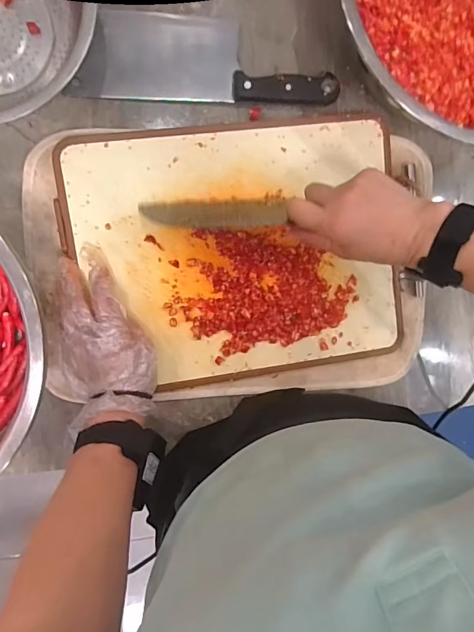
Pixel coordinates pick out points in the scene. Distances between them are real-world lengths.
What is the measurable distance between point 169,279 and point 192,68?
216 millimetres

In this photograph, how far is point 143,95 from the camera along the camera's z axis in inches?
17.28

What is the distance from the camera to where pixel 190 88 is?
442 millimetres

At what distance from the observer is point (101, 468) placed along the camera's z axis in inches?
13.06

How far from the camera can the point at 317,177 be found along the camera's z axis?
454 mm

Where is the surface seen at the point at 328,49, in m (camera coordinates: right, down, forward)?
(0.098, -0.285, 0.461)

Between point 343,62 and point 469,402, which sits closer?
point 343,62

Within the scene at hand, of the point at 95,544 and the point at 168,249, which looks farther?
the point at 168,249

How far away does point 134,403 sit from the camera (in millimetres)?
404

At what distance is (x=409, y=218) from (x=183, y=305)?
0.755 feet

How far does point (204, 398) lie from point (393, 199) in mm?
284

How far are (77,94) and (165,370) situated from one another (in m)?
0.293

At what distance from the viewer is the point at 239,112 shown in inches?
17.92

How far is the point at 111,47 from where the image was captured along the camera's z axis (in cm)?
42.8

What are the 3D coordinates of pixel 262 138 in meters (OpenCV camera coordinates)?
(0.027, -0.182, 0.441)

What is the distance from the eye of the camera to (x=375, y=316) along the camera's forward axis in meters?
0.481

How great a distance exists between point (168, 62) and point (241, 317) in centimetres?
27.0

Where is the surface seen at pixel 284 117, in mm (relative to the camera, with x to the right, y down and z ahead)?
(52, -213, 463)

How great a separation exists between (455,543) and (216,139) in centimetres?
39.5

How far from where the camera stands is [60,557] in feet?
0.879

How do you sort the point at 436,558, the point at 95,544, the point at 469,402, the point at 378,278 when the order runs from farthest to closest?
the point at 469,402, the point at 378,278, the point at 95,544, the point at 436,558

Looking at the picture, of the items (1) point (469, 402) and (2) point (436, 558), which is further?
(1) point (469, 402)

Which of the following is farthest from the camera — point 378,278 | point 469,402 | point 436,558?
point 469,402
